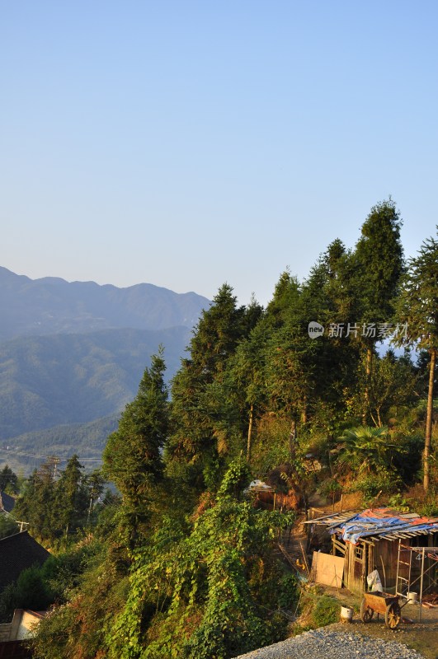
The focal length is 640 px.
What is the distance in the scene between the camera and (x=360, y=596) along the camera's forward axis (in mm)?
16672

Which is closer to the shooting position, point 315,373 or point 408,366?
point 315,373

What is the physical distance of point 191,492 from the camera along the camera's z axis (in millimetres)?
24047

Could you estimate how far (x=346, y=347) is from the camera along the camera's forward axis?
2602cm

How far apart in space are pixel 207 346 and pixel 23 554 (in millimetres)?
17058

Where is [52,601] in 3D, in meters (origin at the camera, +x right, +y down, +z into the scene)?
(-8.10, 13.25, 31.06)

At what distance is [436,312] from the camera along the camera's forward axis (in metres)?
21.0

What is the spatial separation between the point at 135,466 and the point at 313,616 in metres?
7.89

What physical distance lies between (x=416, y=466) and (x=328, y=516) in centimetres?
547

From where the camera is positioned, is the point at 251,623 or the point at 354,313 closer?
the point at 251,623

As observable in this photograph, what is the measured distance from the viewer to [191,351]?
32.7 metres

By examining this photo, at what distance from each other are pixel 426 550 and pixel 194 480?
35.4ft

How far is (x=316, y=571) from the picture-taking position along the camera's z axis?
1802 centimetres

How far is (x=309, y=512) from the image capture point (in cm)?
2270

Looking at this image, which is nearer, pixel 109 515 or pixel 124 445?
pixel 124 445

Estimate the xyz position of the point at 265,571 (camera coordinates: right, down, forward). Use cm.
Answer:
(129, 676, 1784)

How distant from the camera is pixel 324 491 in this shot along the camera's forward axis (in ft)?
79.5

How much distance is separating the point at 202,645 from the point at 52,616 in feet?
28.9

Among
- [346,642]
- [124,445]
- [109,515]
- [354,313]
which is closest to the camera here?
[346,642]

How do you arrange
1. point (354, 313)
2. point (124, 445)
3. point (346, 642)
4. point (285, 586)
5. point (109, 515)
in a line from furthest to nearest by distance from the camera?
1. point (109, 515)
2. point (354, 313)
3. point (124, 445)
4. point (285, 586)
5. point (346, 642)

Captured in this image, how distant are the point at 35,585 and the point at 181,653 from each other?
61.5ft

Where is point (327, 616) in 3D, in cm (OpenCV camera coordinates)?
(262, 697, 1548)

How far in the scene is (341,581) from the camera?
57.3 ft
